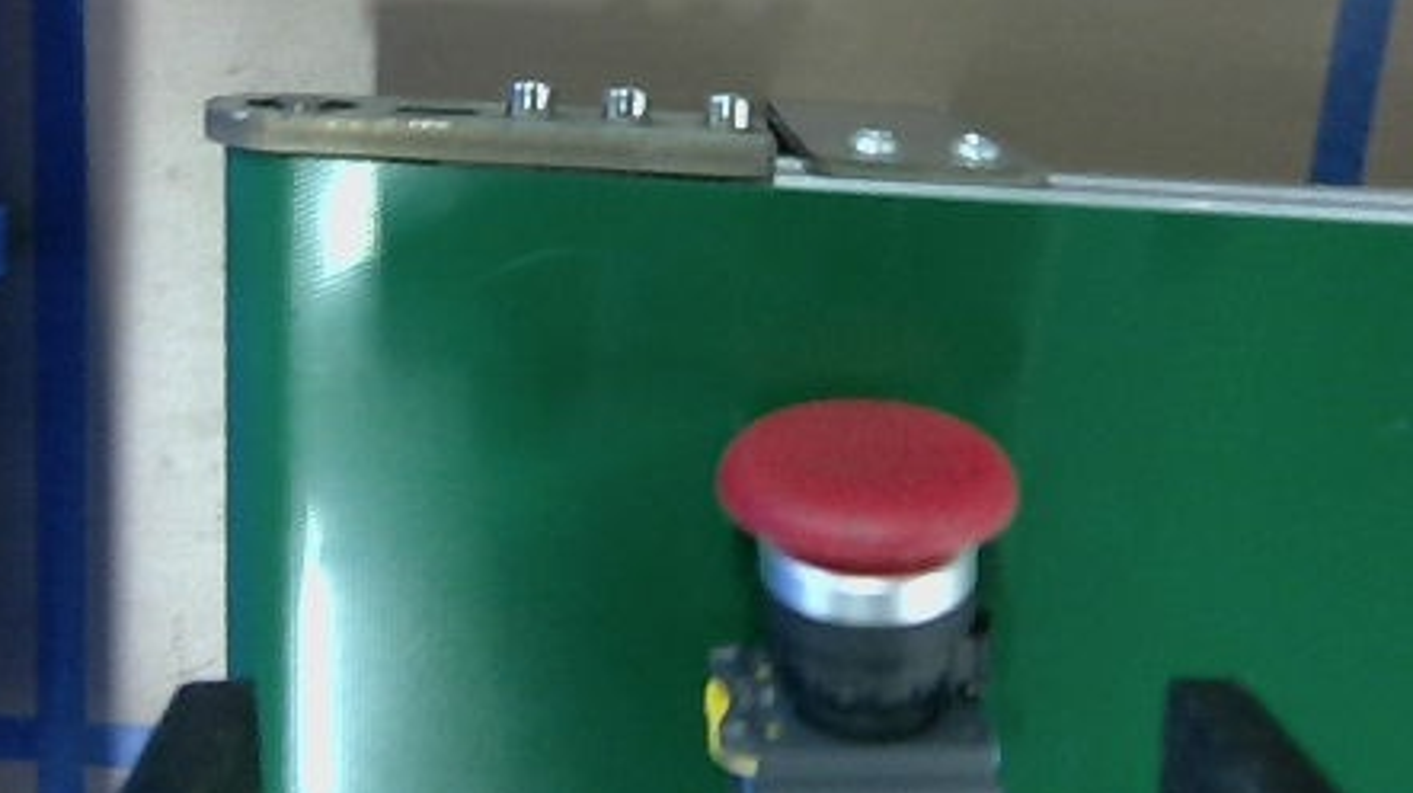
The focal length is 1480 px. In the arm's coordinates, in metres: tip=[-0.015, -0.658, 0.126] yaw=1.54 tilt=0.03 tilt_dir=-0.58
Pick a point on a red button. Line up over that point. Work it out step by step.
Red button: at (880, 490)
Spot straight below the gripper: (701, 507)
Offset right in the image ≈ 0.025 m
Offset up in the image ≈ 0.006 m
Image right, in the arm's axes = (cos(yaw), sin(yaw)) = (cos(1.54), sin(1.54)) = (0.031, 1.000)
Image up, in the arm's axes = (-sin(yaw), cos(yaw)) = (-1.000, 0.031)
Move = offset right × image right + offset up × image up = 0.025 × (0.031, 1.000) + 0.006 × (-1.000, 0.031) = (-0.005, 0.025) m
Goal = tip + move = (-0.015, -0.658) + (-0.005, 0.025) = (-0.020, -0.633) m
Distance to move = √((-0.005)² + 0.025²) = 0.025 m
Lined up to begin with (within 0.02 m)? 0.025 ≥ 0.02, so no
